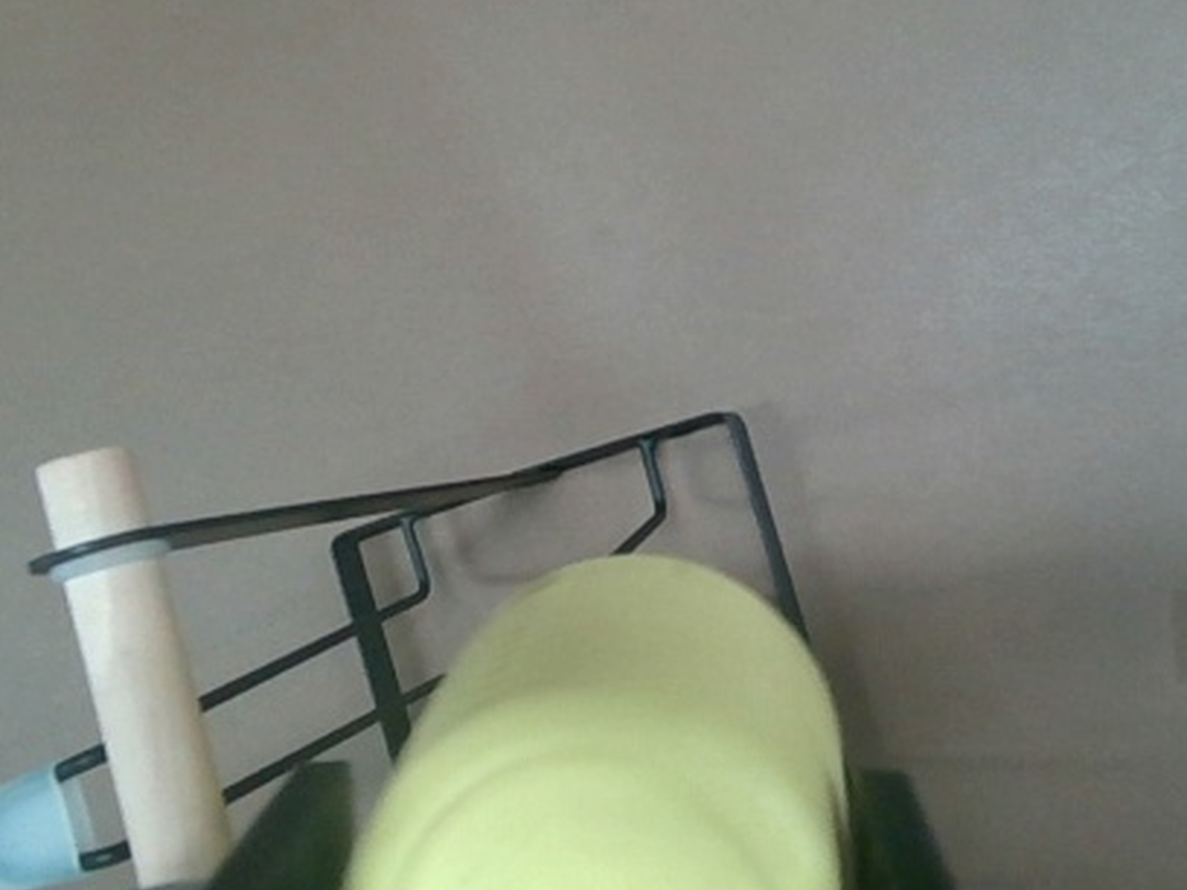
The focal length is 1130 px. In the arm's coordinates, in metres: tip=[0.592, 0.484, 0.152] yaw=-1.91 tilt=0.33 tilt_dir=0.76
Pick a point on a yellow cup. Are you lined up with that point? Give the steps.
Yellow cup: pixel (609, 839)
Going straight down, the gripper lands at: (611, 815)
Gap right in the picture: about 0.014 m
Gap up in the picture: about 0.010 m, ignoring height (the point only appears below the landing spot because of the viewpoint)
Picture right, in the arm's axes = (cos(yaw), sin(yaw)) = (cos(-1.91), sin(-1.91)) = (-0.333, -0.943)
Picture up, in the arm's axes = (-sin(yaw), cos(yaw)) = (0.943, -0.333)
Move = gap right * picture right + gap up * picture up = 0.014 * (-0.333, -0.943) + 0.010 * (0.943, -0.333) = (0.005, -0.017) m
Goal = tip + move = (0.592, 0.484) + (0.005, -0.017) = (0.597, 0.467) m
Distance to move = sqrt(0.005^2 + (-0.017)^2) = 0.018 m
Lined up (within 0.02 m)? 0.018 < 0.02, so yes
